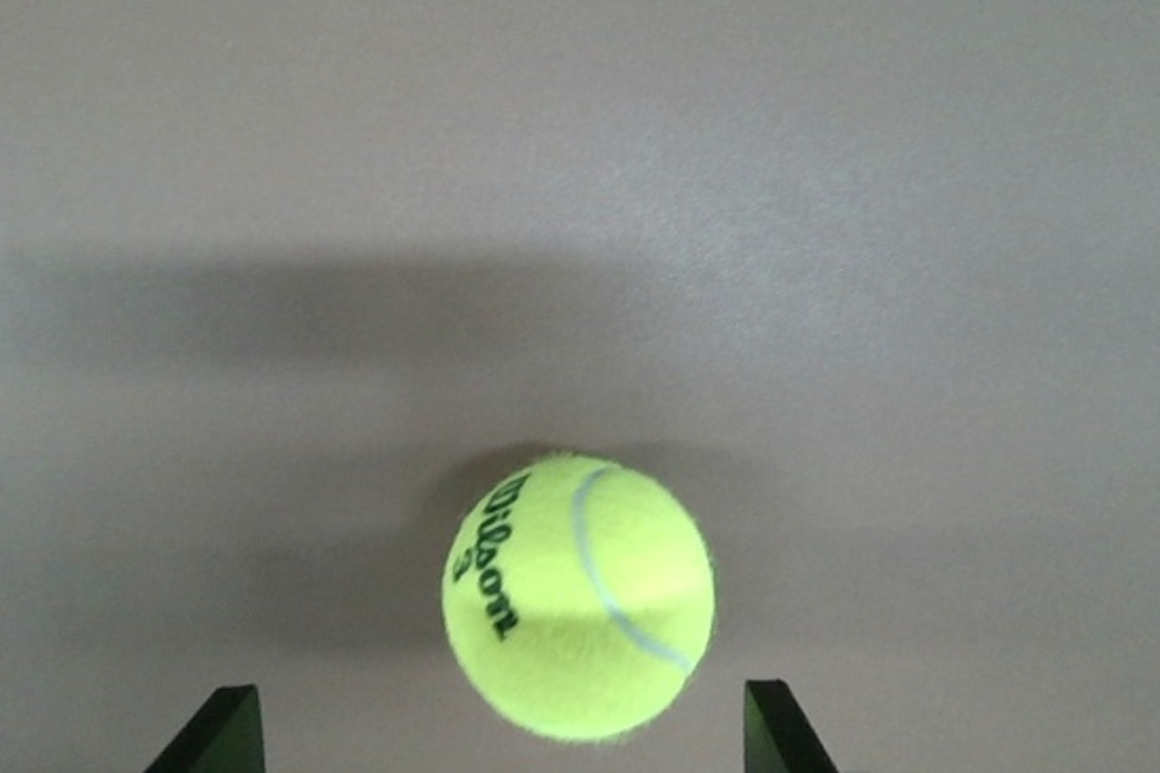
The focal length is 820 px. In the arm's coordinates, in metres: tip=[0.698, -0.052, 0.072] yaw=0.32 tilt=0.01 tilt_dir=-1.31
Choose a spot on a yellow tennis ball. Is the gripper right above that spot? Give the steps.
Yellow tennis ball: pixel (578, 574)
Going straight down, the gripper lands at: (508, 653)
Gap right in the picture ~ 0.015 m
Gap up in the picture ~ 0.018 m
Picture right, in the arm's axes = (cos(yaw), sin(yaw)) = (cos(0.32), sin(0.32)) = (0.949, 0.315)
Picture up, in the arm's axes = (-sin(yaw), cos(yaw)) = (-0.315, 0.949)
Move = gap right * picture right + gap up * picture up = 0.015 * (0.949, 0.315) + 0.018 * (-0.315, 0.949) = (0.009, 0.022) m
New position = tip + move = (0.698, -0.052) + (0.009, 0.022) = (0.707, -0.030) m
Distance to move = sqrt(0.009**2 + 0.022**2) = 0.024 m
Lined up (within 0.02 m)? 0.024 >= 0.02, so no
